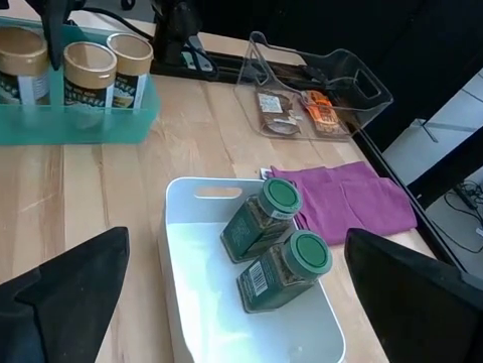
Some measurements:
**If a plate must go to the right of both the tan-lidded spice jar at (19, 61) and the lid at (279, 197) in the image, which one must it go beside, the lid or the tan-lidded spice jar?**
the lid

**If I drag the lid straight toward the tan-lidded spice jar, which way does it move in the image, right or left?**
left

